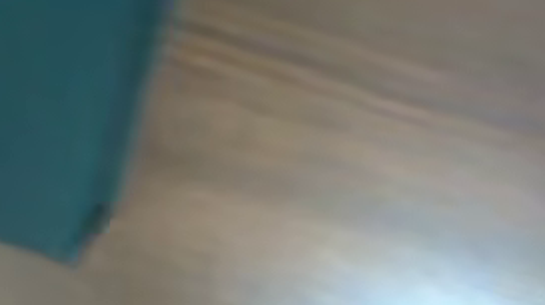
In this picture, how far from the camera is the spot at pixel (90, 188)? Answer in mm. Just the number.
262

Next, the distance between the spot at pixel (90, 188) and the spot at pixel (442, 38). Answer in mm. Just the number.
191

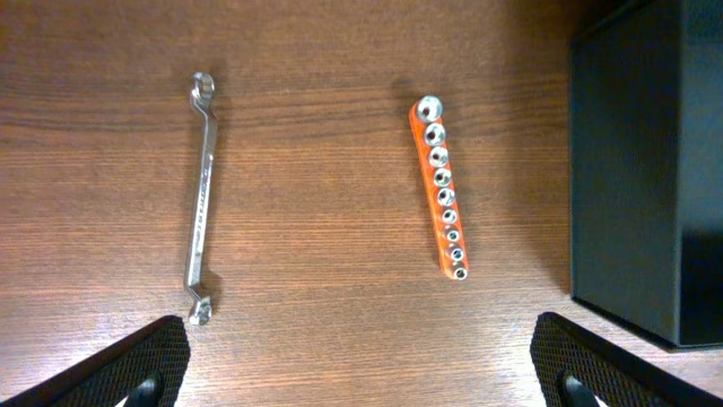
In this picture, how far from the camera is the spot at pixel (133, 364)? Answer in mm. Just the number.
74

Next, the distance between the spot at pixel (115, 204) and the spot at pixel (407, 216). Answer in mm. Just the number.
197

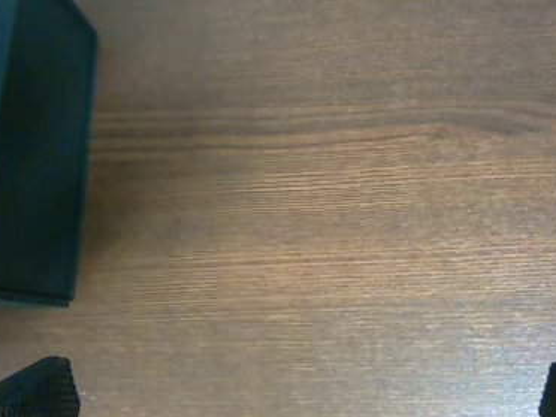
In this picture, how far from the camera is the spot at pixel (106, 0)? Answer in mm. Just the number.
348

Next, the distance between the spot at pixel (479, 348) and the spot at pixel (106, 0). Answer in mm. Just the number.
334

